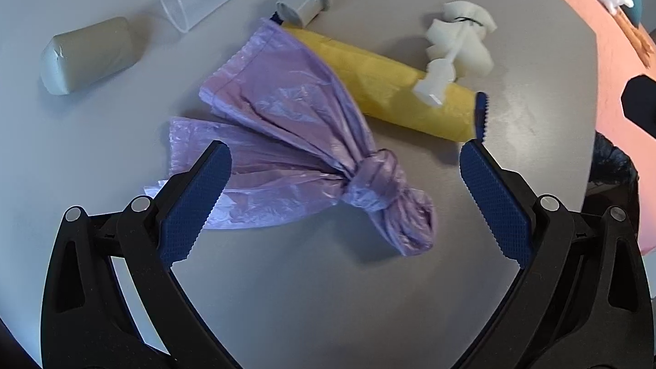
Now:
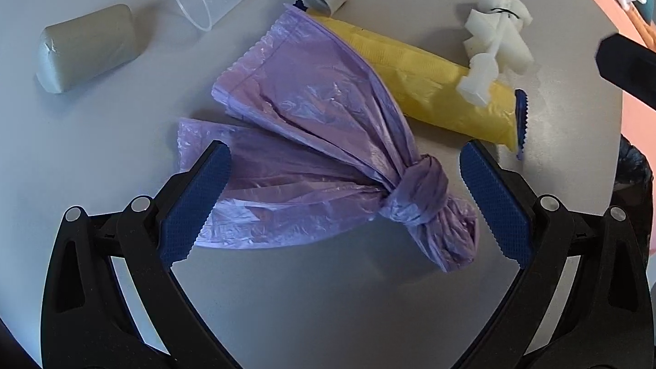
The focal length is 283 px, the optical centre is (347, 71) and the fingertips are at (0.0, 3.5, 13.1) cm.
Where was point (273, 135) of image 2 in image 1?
[250, 131]
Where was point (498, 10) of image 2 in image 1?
[461, 19]
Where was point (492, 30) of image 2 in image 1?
[451, 38]
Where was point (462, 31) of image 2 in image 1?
[426, 39]
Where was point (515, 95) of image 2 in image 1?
[475, 97]
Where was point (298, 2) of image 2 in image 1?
[274, 16]
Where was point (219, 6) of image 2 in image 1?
[197, 12]
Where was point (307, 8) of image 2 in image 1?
[282, 22]
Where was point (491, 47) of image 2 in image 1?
[449, 53]
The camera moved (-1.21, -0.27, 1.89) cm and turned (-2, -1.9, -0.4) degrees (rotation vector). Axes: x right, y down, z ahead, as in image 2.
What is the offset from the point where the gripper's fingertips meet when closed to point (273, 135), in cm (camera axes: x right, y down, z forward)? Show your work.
Match in image 1: (250, 131)
Lens distortion: small
Corrected for the turn = (250, 131) rotated by (2, 1.9, 0.4) degrees = (261, 120)
Disparity in y = 120 - 135 = -15 px
Pixels from centre = 120 - 71 = 49 px
Depth = (focal length * move down - pixels from centre * move ahead) / disparity = (283 * (-0.27) - 49 * 1.89) / (-15) = (-76.41 - 92.61) / (-15) = -169.02 / (-15) = 11.3 cm
Right of the camera ~ -3.1 cm
Down from the camera ~ 2.7 cm
Offset = (right, down, depth) - fingertips = (-3.1, 2.7, 11.3) - (0.0, 3.5, 13.1) = (-3.1, -0.8, -1.8) cm
Between the fingers? maybe
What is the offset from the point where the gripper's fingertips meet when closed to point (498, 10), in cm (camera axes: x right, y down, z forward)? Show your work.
Match in image 1: (461, 19)
Lens distortion: too large to triangulate
Estimated depth ~ 16.2 cm
Right of the camera ~ 9.8 cm
Down from the camera ~ -3.9 cm
Offset = (right, down, depth) - fingertips = (9.8, -3.9, 16.2) - (0.0, 3.5, 13.1) = (9.8, -7.4, 3.1) cm
Between the fingers? no
